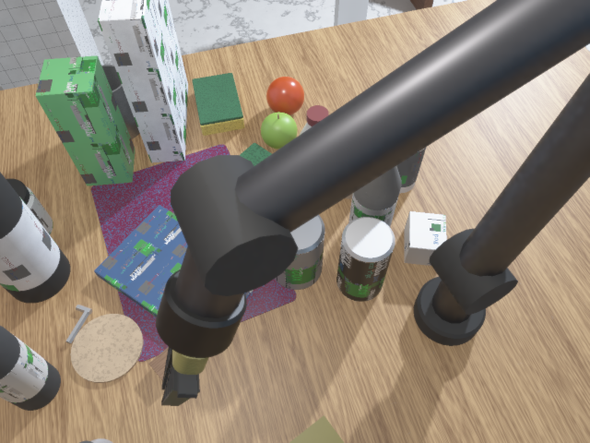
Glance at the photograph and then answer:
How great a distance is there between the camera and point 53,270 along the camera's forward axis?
70.3 centimetres

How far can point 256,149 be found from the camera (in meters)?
0.83

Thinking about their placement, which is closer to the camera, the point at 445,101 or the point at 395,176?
the point at 445,101

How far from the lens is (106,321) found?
703mm

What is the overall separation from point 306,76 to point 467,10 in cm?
39.6

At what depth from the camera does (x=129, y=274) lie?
72.8 cm

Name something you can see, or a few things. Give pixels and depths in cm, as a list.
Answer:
- ball (285, 95): 86.7 cm
- can (364, 257): 62.1 cm

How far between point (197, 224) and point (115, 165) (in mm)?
516

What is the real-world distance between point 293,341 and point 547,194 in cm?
37.4

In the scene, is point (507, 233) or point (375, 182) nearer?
point (507, 233)

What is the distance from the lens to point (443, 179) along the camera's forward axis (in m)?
0.84

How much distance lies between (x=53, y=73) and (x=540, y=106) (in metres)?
0.80

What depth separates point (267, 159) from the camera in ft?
1.13

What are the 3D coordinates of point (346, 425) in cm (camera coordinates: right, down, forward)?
(6.3, 25.1, 63.1)

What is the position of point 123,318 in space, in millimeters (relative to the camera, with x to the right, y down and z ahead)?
(-236, 133, 705)

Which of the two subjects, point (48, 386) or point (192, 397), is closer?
point (192, 397)

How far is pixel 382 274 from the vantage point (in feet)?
2.18

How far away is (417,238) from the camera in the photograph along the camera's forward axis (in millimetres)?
724
